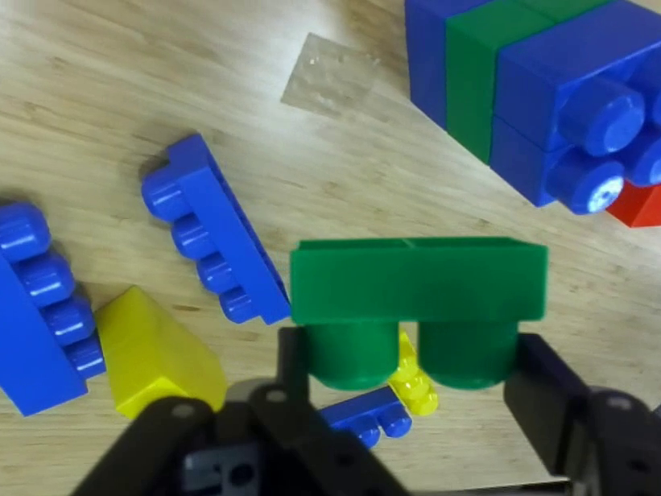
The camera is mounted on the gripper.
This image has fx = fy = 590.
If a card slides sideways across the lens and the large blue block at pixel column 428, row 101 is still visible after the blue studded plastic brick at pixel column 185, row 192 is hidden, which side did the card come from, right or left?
left
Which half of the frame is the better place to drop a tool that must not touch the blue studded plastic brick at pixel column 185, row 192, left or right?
right
